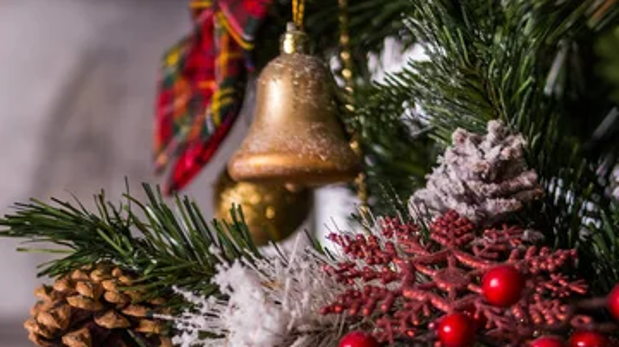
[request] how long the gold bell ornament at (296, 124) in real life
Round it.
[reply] 0.07 m.
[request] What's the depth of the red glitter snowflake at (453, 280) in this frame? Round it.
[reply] 0.55 m.
